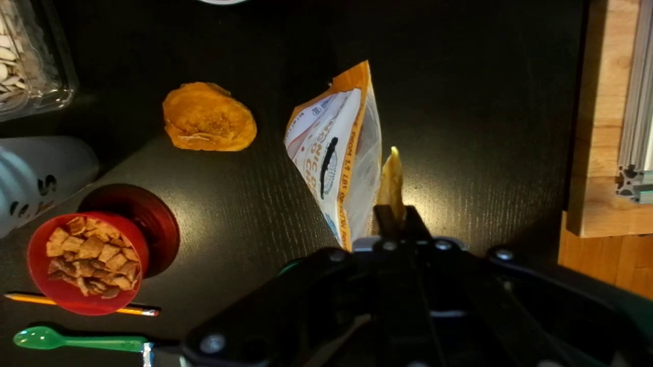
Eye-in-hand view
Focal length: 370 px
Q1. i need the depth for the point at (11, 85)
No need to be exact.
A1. 37 centimetres, roughly.

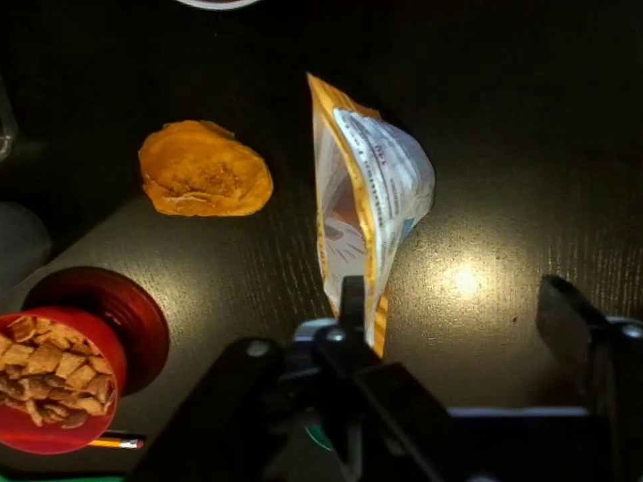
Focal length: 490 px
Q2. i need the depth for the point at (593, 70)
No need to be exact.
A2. 35 centimetres, roughly.

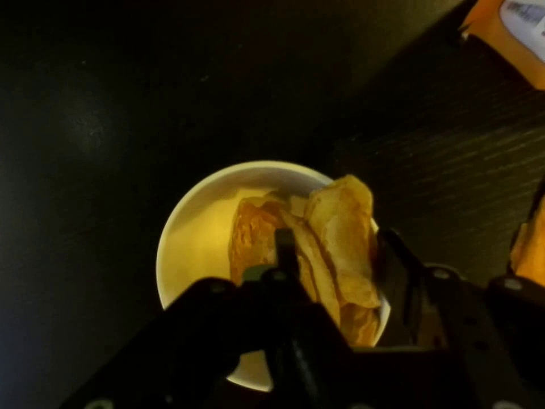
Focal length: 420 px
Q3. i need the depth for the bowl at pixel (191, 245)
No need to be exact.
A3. 23 centimetres, roughly.

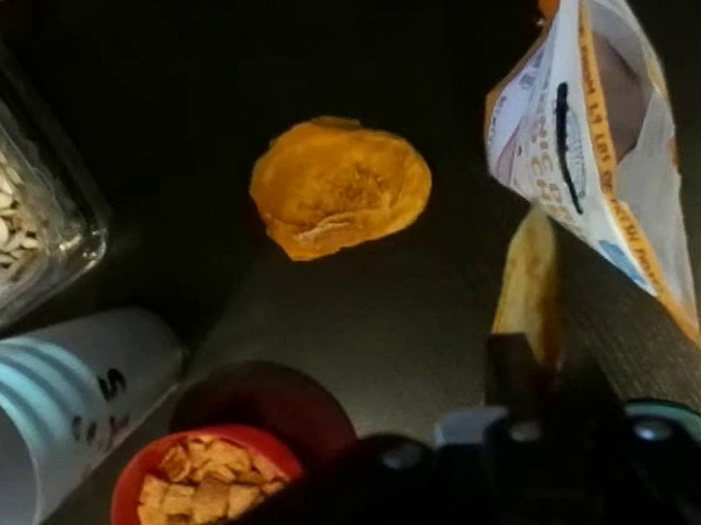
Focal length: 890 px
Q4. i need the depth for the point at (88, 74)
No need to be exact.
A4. 52 centimetres, roughly.

